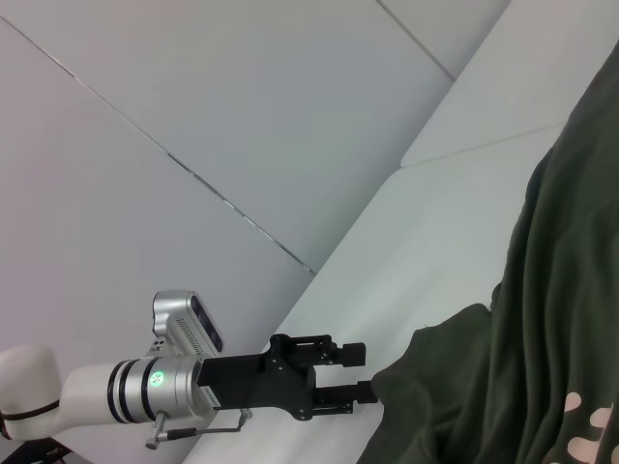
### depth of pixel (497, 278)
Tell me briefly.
0.503m or so.

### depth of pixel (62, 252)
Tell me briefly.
0.841m or so.

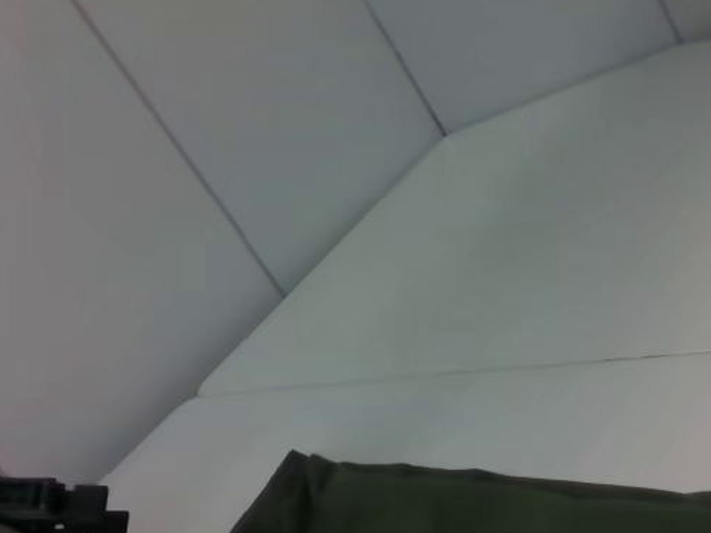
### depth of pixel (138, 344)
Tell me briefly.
1.066m or so.

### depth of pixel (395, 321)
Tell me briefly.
0.855m or so.

